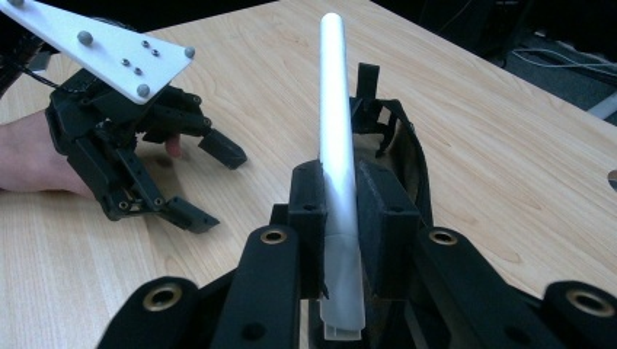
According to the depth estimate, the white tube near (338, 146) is 12.6 cm from the camera.
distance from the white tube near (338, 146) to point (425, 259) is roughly 6.7 cm
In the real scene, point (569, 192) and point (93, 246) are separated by 41.7 cm, point to point.
